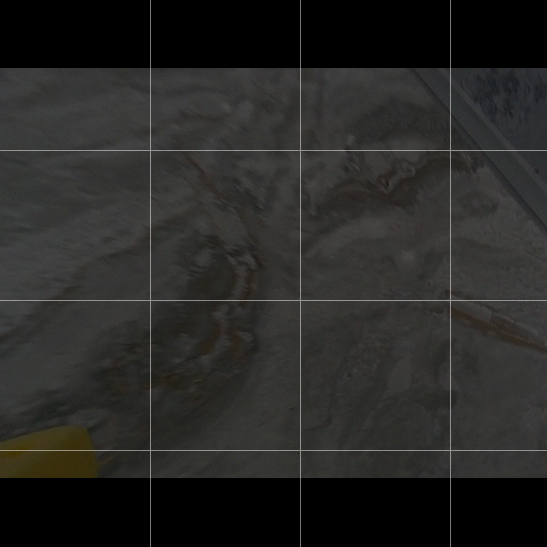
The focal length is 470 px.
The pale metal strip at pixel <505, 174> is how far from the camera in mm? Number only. 238
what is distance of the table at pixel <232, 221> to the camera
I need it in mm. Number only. 202
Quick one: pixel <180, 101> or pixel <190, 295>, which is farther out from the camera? pixel <180, 101>
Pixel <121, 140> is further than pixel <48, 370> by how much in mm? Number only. 50
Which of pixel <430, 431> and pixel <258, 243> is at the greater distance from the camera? pixel <258, 243>
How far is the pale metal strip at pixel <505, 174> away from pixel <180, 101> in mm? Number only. 173
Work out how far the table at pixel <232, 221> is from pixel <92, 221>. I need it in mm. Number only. 57
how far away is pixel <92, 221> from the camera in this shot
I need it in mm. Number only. 197
